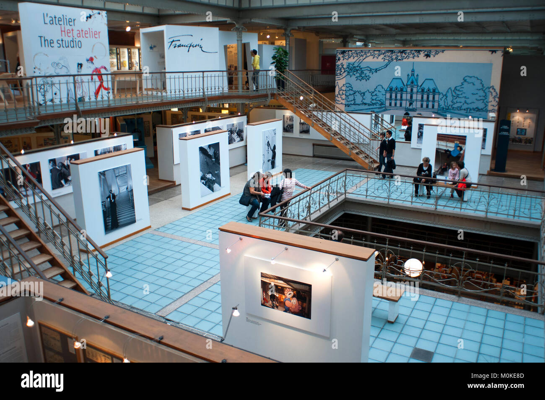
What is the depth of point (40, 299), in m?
4.17
